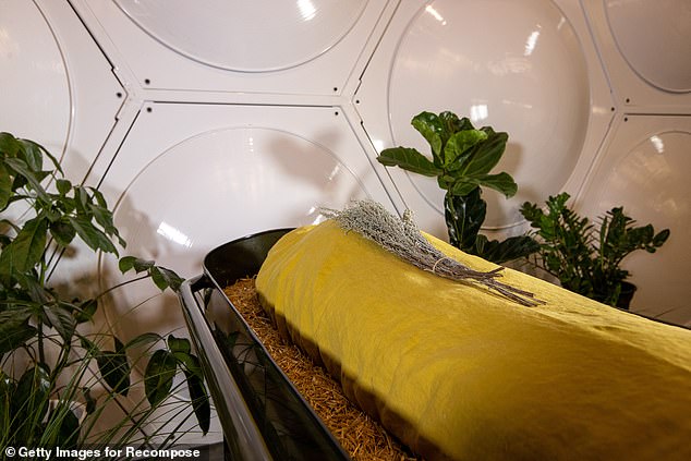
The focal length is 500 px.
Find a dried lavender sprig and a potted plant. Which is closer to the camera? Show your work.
Dried lavender sprig: at (417, 246), depth ≈ 89.7 cm
Potted plant: at (463, 180), depth ≈ 150.6 cm
Comparison: 89.7 < 150.6
Closer to the camera: dried lavender sprig
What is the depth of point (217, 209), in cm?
145.6
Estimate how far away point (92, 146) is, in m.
1.34
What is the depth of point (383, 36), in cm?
166.2
